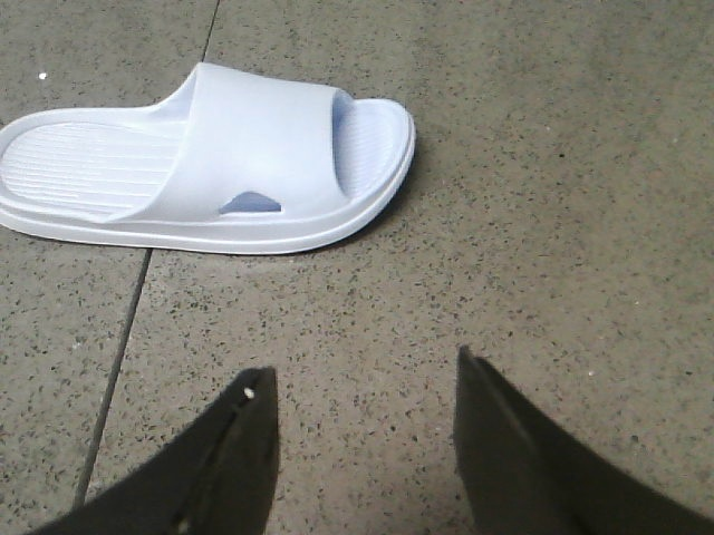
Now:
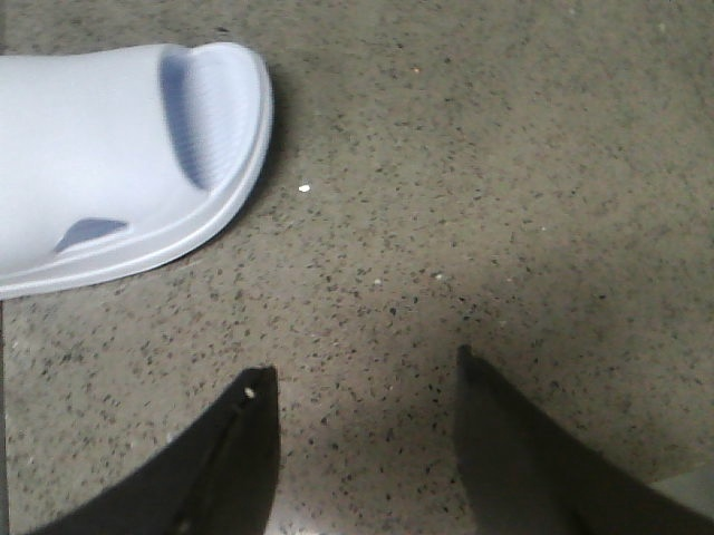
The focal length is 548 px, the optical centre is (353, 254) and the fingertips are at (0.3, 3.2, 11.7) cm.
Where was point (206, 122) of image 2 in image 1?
[356, 154]
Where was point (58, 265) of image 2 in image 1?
[216, 226]
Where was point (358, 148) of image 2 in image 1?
[475, 204]
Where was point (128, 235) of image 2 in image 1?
[279, 216]
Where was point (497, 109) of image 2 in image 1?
[603, 199]
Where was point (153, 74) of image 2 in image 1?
[326, 104]
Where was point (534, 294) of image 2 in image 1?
[625, 357]
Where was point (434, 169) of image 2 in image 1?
[541, 234]
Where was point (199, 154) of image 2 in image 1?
[345, 176]
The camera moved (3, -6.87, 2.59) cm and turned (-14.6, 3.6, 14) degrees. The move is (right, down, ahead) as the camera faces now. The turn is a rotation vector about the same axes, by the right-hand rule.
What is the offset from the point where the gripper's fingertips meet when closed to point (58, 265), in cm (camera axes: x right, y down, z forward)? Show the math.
Same point in image 1: (216, 226)
Lens distortion: small
Without the rotation = (216, 226) rotated by (14.6, -3.6, -14) degrees = (152, 122)
Parallax in y = 122 - 265 = -143 px
Pixels from centre = 122 - 254 = -132 px
Depth = (focal length · move down - pixels from centre · move ahead) / parallax = (548 · (-6.87) - (-132) · 2.59) / (-143) = (-3764.76 - (-341.88)) / (-143) = -3422.88 / (-143) = 23.9 cm
Right of the camera ≈ -12.7 cm
Down from the camera ≈ 0.5 cm
From the fingertips = (right, down, depth) - fingertips = (-12.7, 0.5, 23.9) - (0.3, 3.2, 11.7) = (-13.0, -2.7, 12.2) cm
Between the fingers? no
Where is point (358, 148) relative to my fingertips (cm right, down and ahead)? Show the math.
Same point in image 1: (475, 204)
Lens distortion: small
Without the rotation = (475, 204) rotated by (14.6, -3.6, -14) degrees = (412, 33)
Parallax in y = 33 - 148 = -115 px
Pixels from centre = 33 - 254 = -221 px
Depth = (focal length · move down - pixels from centre · move ahead) / parallax = (548 · (-6.87) - (-221) · 2.59) / (-115) = (-3764.76 - (-572.39)) / (-115) = -3192.37 / (-115) = 27.8 cm
Right of the camera = (x - centre x) · depth / focal length = (358 - 353) · 27.8 / 548 = 0.3 cm
Down from the camera = (y - centre y) · depth / focal length = (148 - 254) · 27.8 / 548 = -5.4 cm
From the fingertips = (right, down, depth) - fingertips = (0.3, -5.4, 27.8) - (0.3, 3.2, 11.7) = (0.0, -8.6, 16.1) cm
Between the fingers? no
